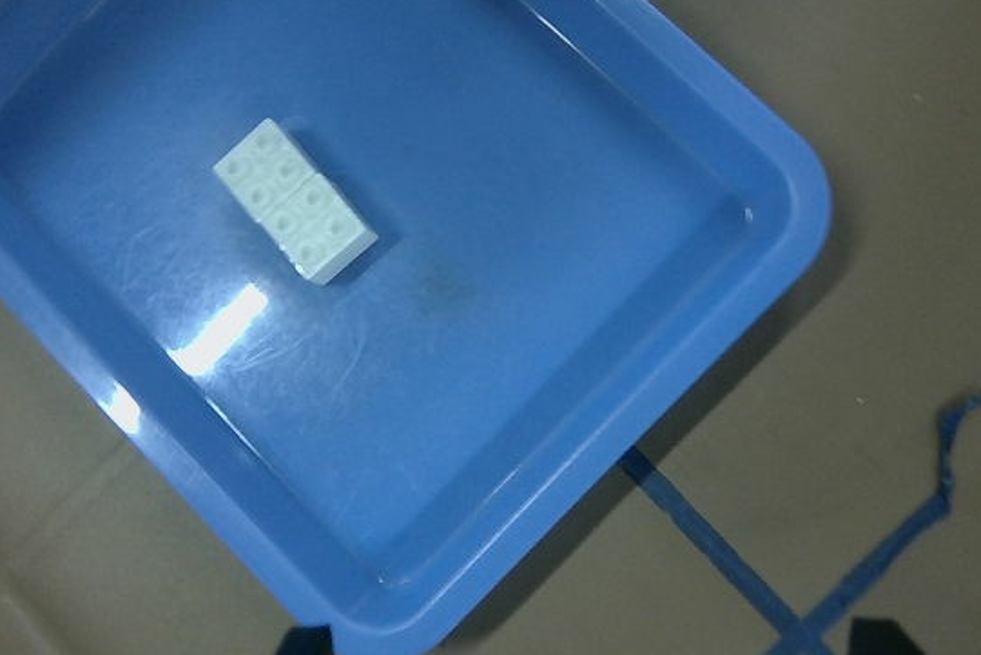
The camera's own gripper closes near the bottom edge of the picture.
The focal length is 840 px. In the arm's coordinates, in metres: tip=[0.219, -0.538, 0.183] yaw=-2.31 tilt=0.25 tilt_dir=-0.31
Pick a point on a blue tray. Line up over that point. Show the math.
Blue tray: pixel (590, 209)
Where the gripper would land: (605, 530)
Offset right in the image ≈ -0.001 m
Offset up in the image ≈ 0.132 m
Image right, in the arm's axes = (cos(yaw), sin(yaw)) = (cos(-2.31), sin(-2.31)) = (-0.674, -0.739)
Image up, in the arm's axes = (-sin(yaw), cos(yaw)) = (0.739, -0.674)
Move = offset right × image right + offset up × image up = -0.001 × (-0.674, -0.739) + 0.132 × (0.739, -0.674) = (0.098, -0.088) m
Goal = tip + move = (0.219, -0.538) + (0.098, -0.088) = (0.317, -0.626) m
Length of the move = √(0.098² + (-0.088)²) = 0.132 m
Already lined up (within 0.02 m)? 0.132 ≥ 0.02, so no
